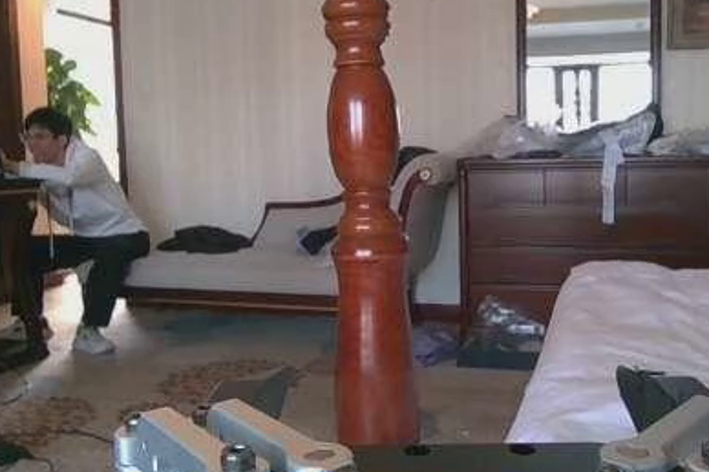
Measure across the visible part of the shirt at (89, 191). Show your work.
True span ≈ 32.6 cm
Edge pixels: (54, 215), (112, 177)
Span in the image = √((112 - 54)² + (215 - 177)²) = 69 px
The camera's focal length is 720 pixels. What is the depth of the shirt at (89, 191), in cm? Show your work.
Distance = focal length × true span / span in the image = 720 × 32.6 / 69 = 340.2 cm
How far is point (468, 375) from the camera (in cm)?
297.1
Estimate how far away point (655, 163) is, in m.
3.155
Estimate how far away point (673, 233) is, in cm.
316.4
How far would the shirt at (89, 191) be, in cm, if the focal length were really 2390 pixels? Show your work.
Distance = focal length × true span / span in the image = 2390 × 32.6 / 69 = 1129.2 cm
